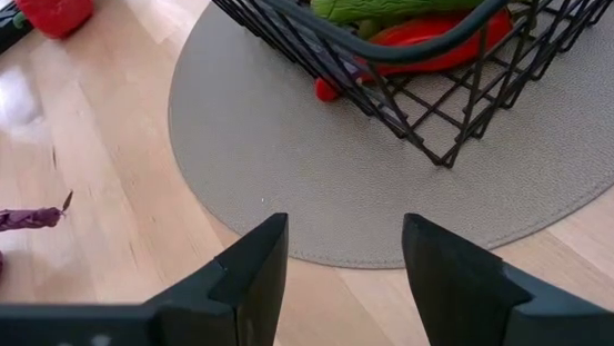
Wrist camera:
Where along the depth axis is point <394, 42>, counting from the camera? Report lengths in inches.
8.8 in.
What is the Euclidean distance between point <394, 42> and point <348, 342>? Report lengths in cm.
17.6 cm.
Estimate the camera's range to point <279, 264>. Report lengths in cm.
8.8 cm.
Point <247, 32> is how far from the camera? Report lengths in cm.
33.6 cm.
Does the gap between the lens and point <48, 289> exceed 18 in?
No.
